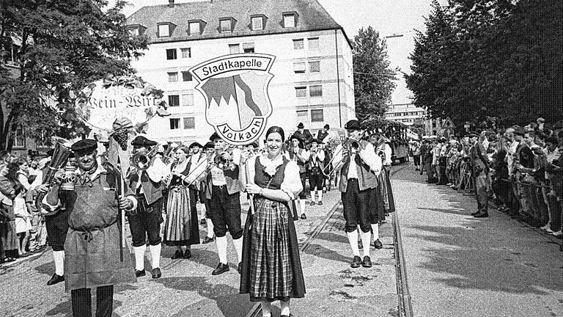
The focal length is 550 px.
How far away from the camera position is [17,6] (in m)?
23.7

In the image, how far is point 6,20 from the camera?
23.2 metres

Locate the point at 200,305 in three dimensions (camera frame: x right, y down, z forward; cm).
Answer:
(-91, 165, 611)

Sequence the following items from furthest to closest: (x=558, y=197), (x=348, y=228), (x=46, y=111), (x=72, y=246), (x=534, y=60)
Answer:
(x=46, y=111)
(x=534, y=60)
(x=558, y=197)
(x=348, y=228)
(x=72, y=246)

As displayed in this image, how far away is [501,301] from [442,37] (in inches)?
947

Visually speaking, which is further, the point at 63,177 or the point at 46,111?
the point at 46,111

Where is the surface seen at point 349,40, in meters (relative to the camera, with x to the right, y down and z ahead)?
(7.30, -12.66, 58.72)

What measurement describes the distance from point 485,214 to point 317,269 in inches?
242

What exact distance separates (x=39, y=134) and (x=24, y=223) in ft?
45.4

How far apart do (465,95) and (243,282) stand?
22159mm

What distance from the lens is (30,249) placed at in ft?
35.0

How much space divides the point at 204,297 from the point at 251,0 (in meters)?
55.1

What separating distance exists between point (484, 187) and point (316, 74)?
41.5 m

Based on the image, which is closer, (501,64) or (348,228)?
(348,228)

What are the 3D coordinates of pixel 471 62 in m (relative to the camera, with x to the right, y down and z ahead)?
(8.37, -4.21, 24.02)

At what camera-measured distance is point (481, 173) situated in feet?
40.2

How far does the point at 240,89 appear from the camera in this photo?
6.54 meters

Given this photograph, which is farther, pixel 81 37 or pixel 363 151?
pixel 81 37

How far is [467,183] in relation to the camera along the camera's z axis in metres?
17.6

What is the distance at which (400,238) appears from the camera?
378 inches

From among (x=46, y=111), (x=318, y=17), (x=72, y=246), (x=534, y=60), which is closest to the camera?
(x=72, y=246)

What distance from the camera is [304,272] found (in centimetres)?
739

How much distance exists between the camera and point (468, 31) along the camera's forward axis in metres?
24.9
